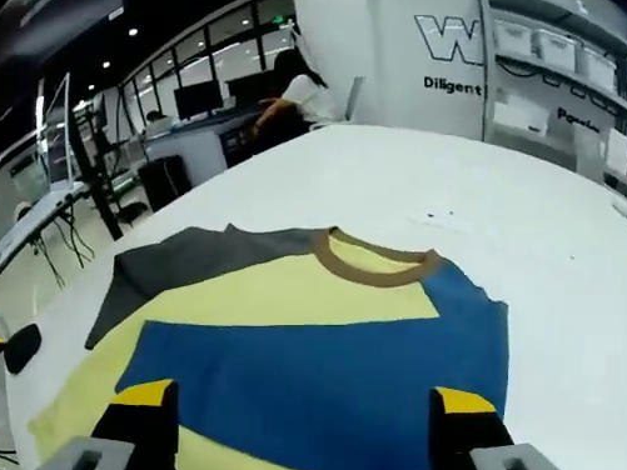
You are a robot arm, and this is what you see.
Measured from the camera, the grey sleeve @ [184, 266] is 29.5 cm away.
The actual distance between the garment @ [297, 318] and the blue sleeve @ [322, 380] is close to 6.4 cm.
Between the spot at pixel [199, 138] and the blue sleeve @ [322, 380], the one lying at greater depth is the spot at pixel [199, 138].
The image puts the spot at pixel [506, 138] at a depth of 159.1 cm.
